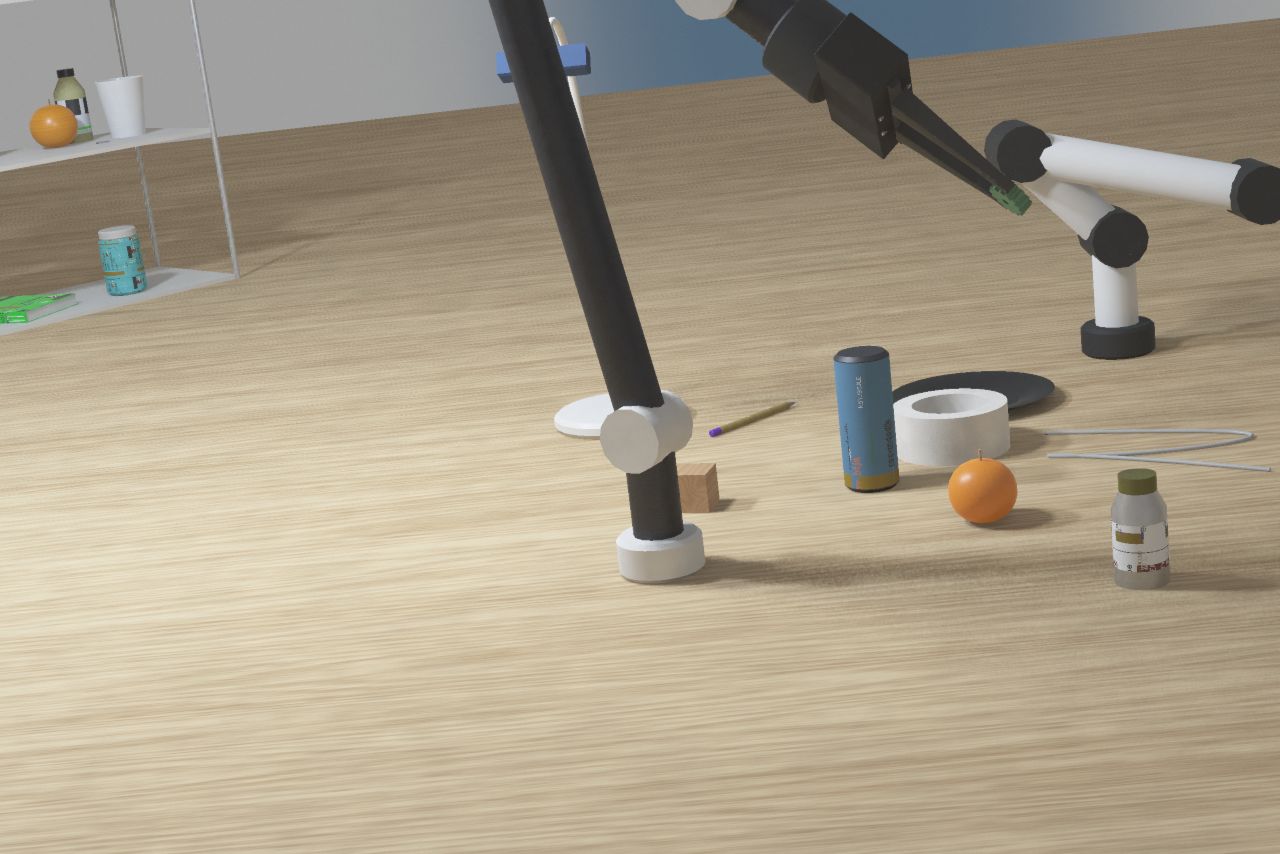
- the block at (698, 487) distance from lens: 189cm
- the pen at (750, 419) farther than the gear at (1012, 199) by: 71cm
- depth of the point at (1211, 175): 216cm
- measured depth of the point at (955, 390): 204cm
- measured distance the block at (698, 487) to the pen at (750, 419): 32cm
